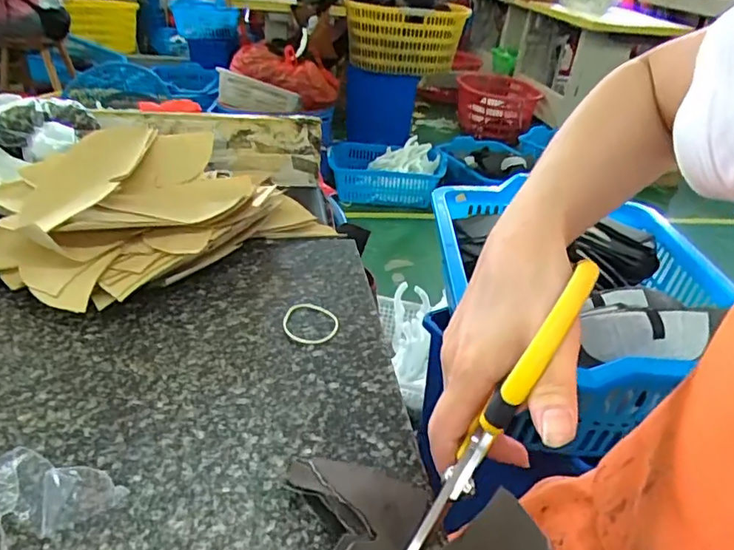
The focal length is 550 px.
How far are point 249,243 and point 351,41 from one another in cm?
176.6

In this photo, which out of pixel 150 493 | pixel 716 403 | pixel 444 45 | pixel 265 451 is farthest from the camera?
pixel 444 45

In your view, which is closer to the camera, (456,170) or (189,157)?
(189,157)

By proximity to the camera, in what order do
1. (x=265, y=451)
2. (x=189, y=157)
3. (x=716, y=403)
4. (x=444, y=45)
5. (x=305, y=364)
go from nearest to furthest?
(x=716, y=403) < (x=265, y=451) < (x=305, y=364) < (x=189, y=157) < (x=444, y=45)

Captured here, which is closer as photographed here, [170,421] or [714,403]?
[714,403]

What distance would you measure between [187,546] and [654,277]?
0.827m

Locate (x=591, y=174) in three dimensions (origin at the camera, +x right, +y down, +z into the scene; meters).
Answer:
(0.134, -0.060, 0.332)

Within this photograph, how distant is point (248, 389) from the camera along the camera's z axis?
0.355 metres

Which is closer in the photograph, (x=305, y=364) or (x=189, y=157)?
(x=305, y=364)

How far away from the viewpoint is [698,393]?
22.6 cm

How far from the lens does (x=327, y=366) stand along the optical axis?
383 millimetres

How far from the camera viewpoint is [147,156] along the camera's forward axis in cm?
48.0

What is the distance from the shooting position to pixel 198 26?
2.594 m

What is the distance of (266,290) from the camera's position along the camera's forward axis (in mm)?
453

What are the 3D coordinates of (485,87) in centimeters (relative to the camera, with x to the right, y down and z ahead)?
(54.8, -87.2, 258.7)

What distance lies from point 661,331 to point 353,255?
33.6 centimetres

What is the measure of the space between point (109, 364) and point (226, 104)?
207.2 centimetres

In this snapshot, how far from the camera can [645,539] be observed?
25.0 cm

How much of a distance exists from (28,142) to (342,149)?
1.776 metres

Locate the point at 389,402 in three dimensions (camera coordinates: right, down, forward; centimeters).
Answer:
(1.5, 8.4, 35.8)

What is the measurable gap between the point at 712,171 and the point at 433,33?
6.234 ft

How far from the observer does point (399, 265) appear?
196.7 cm

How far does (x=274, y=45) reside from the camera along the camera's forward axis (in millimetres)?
2087
